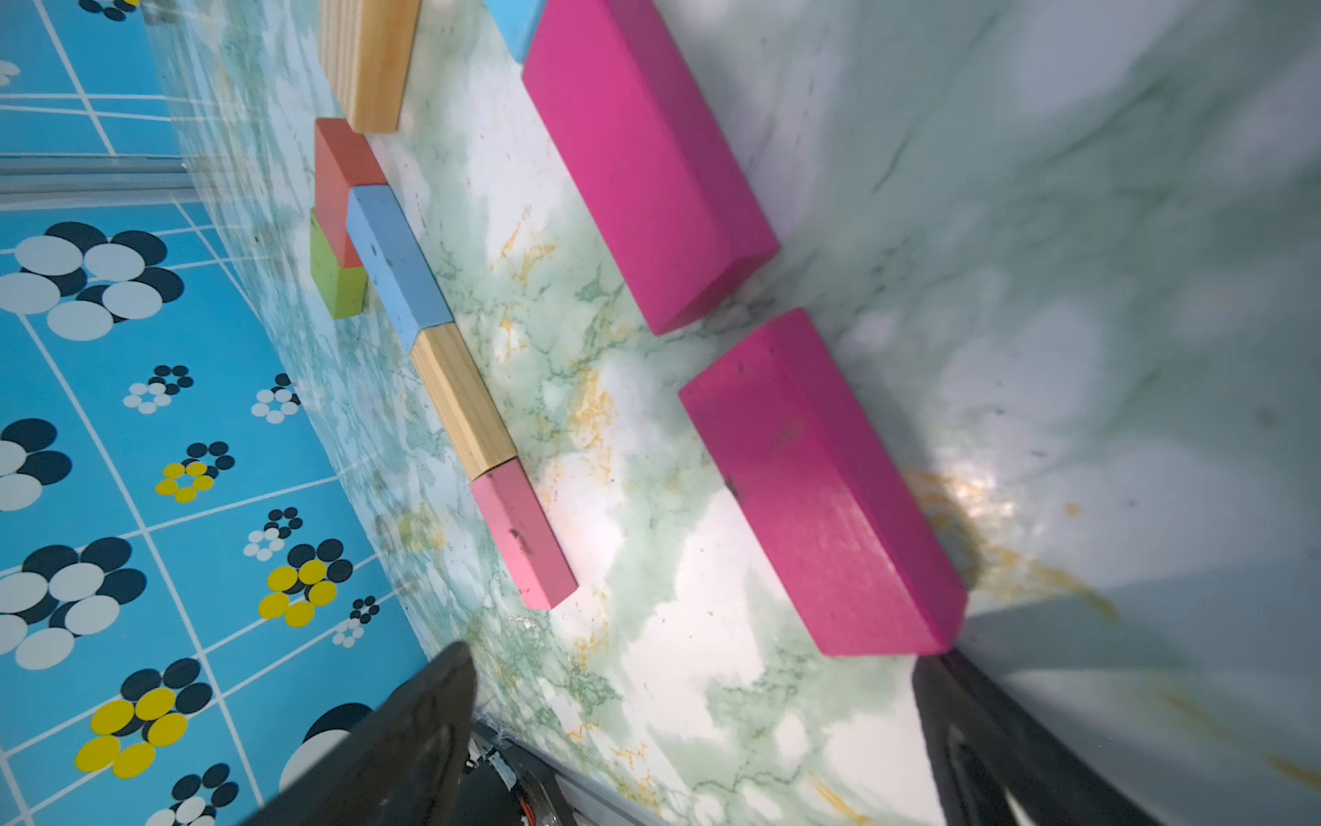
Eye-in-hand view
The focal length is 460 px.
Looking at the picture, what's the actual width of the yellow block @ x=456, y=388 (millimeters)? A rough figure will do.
23
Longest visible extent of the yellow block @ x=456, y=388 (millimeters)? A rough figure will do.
60
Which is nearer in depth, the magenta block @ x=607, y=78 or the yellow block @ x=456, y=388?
magenta block
